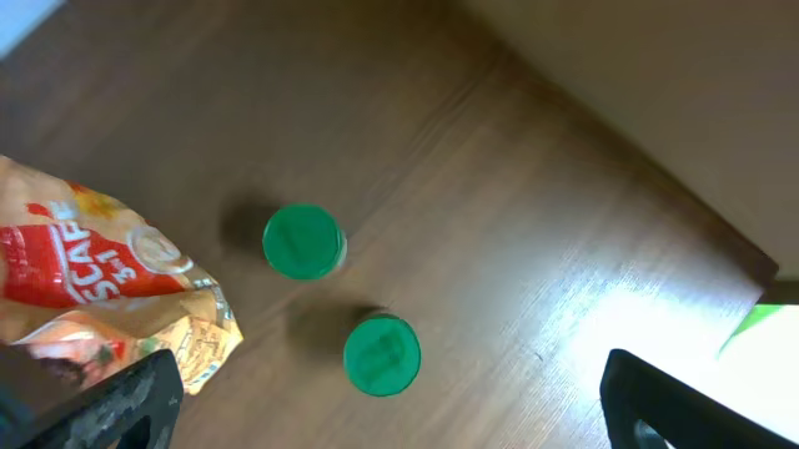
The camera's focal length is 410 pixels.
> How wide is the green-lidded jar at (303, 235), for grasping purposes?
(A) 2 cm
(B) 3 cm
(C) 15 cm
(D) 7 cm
D
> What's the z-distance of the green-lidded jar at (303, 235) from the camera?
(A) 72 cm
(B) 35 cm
B
